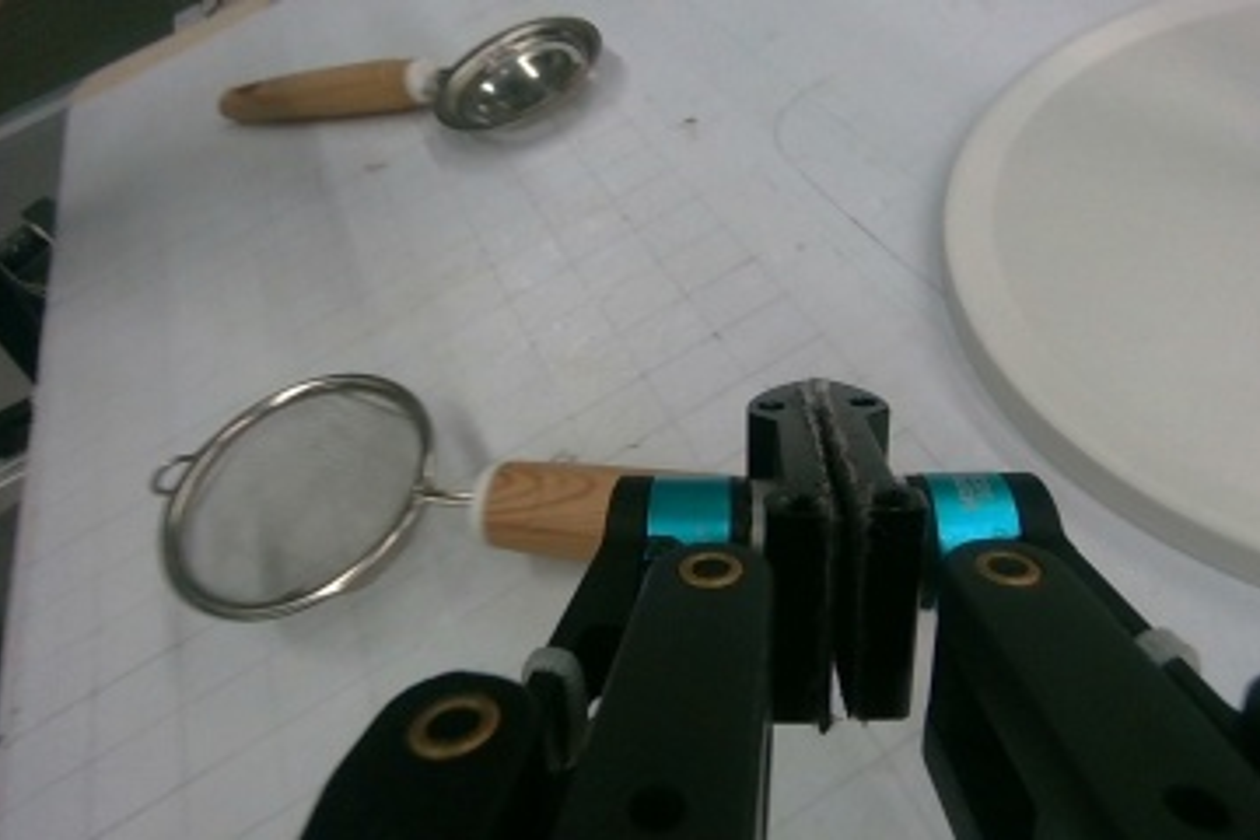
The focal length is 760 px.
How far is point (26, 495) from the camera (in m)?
0.249
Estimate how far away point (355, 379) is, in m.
0.210
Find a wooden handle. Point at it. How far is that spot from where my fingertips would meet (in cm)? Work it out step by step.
Where the fingertips would meet: pixel (792, 463), depth: about 11.2 cm
Wooden handle: pixel (544, 512), depth: about 16.8 cm
Ahead = object depth - fingertip depth = 16.8 - 11.2 = 5.6 cm
Right of the fingertips: about -5.0 cm
Down from the fingertips: about 1.4 cm
Straight-line distance = sqrt(ahead^2 + right^2 + down^2) = sqrt(5.6^2 + (-5.0)^2 + 1.4^2) = 7.6 cm
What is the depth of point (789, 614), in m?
0.076
